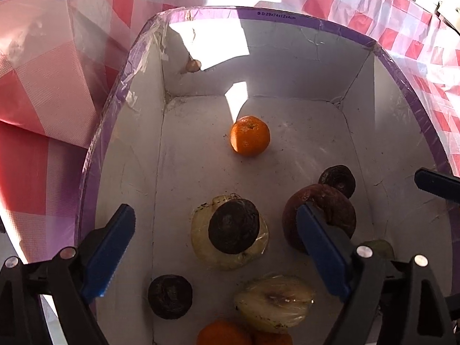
Operator: Which object has less sideways clearance from the picture's right border, the pale plastic-wrapped fruit near x=228, y=259 or the large dark red shrivelled fruit near x=329, y=204?
Robot: The large dark red shrivelled fruit
Operator: If only the right half of the picture were kept, would the large dark red shrivelled fruit near x=329, y=204 be cropped out?
Robot: No
